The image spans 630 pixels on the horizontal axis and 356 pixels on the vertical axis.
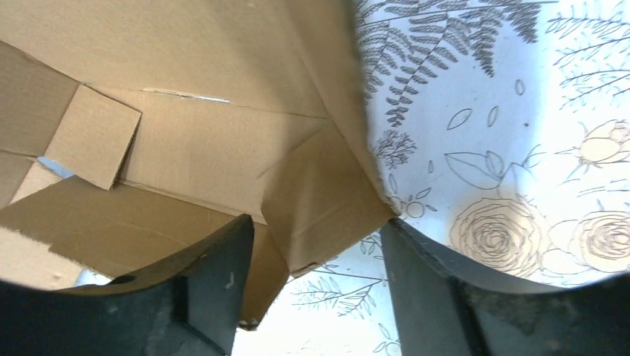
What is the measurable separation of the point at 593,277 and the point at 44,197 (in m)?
0.28

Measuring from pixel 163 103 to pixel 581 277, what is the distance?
0.742 ft

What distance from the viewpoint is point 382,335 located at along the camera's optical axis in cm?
16.7

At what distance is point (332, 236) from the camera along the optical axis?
150 millimetres

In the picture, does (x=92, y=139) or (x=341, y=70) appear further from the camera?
(x=92, y=139)

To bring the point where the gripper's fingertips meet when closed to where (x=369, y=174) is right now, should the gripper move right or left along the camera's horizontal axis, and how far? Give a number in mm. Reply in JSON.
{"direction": "right", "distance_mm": 26}

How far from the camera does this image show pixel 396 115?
0.498ft

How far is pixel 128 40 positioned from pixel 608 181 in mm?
216

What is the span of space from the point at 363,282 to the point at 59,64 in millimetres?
210

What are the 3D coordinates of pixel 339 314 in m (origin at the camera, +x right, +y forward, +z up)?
(0.011, 0.174, -0.073)

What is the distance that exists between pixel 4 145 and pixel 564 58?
29.3cm

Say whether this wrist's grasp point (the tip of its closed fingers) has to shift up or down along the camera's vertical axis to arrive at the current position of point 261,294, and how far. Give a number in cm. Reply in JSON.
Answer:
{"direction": "down", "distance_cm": 2.9}

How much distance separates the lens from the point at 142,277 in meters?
0.08

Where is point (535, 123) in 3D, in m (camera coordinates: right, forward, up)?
(0.091, 0.133, 0.024)

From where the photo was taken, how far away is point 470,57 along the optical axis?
0.454ft

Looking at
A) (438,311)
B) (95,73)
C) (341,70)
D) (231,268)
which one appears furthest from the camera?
(95,73)

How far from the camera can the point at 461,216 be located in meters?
0.15

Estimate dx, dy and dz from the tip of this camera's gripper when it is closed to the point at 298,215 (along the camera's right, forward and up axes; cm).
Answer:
(-0.9, 0.7, 0.2)

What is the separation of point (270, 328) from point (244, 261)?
3.16 inches

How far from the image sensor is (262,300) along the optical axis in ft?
0.44

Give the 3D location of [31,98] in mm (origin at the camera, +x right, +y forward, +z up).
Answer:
(-168, 186, 49)

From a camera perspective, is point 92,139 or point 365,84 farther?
point 92,139

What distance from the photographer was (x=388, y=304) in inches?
6.46

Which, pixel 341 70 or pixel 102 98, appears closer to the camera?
pixel 341 70

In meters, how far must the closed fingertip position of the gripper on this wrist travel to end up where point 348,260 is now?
0.04

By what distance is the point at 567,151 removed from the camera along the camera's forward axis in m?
0.13

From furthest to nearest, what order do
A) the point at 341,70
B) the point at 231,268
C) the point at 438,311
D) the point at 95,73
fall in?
the point at 95,73 → the point at 341,70 → the point at 231,268 → the point at 438,311
